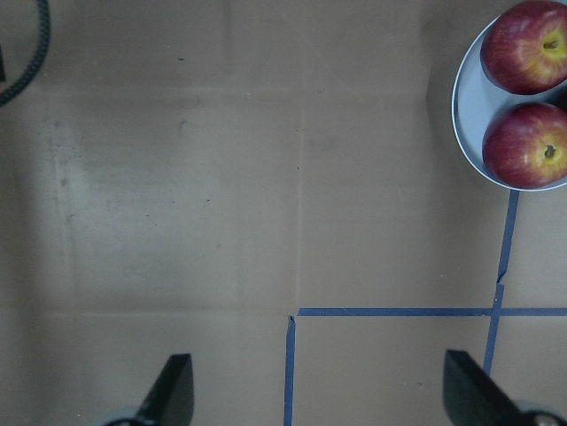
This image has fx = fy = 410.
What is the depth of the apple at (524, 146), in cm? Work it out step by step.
Physical size ≈ 7.7 cm
Opposite edges: (524, 104), (524, 188)
Size in pixels = 188 - 104 = 84 px
Depth = focal length · physical size / size in pixels = 410 · 7.7 / 84 = 37.6 cm
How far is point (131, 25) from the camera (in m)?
0.39
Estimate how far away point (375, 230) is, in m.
0.45
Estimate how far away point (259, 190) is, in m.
0.43
